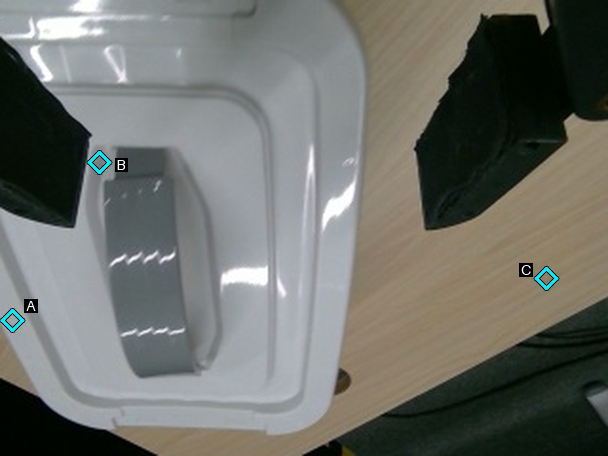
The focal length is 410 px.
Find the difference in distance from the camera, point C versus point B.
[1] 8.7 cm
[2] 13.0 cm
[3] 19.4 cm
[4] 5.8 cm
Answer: [3]
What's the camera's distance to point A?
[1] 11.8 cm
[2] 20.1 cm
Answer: [2]
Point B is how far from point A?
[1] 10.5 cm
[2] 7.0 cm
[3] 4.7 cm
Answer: [1]
